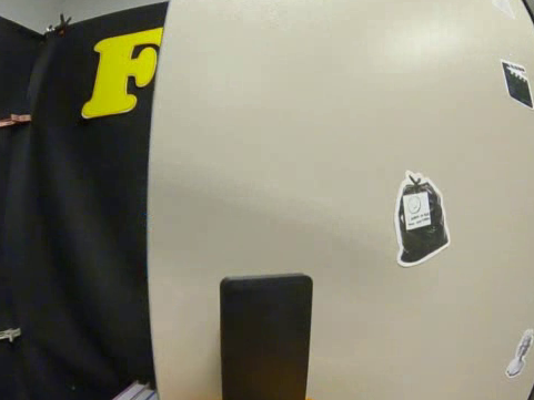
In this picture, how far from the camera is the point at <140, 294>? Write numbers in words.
Eighty centimetres
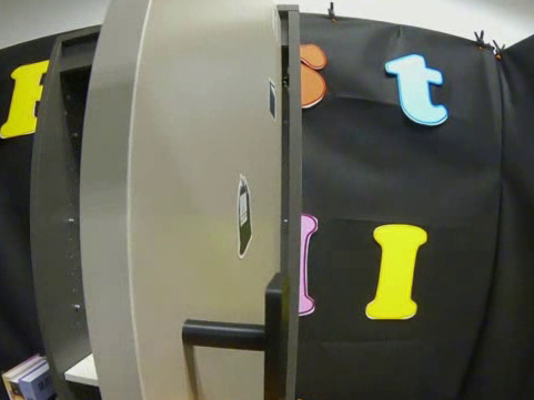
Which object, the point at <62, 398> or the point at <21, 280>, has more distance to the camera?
The point at <21, 280>
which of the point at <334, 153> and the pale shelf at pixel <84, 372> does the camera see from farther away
The point at <334, 153>
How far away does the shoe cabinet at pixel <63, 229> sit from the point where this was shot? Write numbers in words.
Fifty centimetres
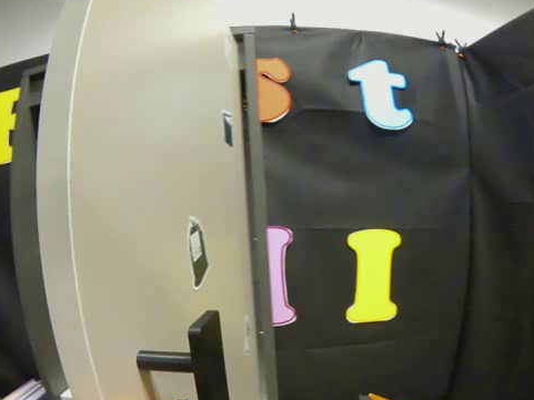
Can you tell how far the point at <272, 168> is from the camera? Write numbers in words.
Eighty-eight centimetres
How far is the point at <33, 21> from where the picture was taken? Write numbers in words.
Ninety-one centimetres
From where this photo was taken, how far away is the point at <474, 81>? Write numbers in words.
Eighty-six centimetres
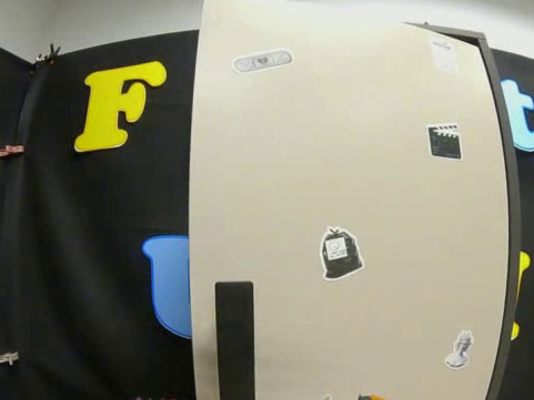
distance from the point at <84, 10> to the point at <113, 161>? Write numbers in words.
Seventy-two centimetres
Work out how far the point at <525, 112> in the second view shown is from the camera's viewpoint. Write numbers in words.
Seventy-seven centimetres
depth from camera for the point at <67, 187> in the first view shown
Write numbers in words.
Eighty-three centimetres
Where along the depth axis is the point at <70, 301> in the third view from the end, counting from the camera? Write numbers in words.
Fifty centimetres
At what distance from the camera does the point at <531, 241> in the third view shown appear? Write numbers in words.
Seventy centimetres
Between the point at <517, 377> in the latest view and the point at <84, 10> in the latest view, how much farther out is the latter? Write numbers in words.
Twenty-eight centimetres
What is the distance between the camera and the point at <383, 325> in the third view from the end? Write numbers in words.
Eighty-two centimetres
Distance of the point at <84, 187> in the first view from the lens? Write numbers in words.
Eighty-three centimetres
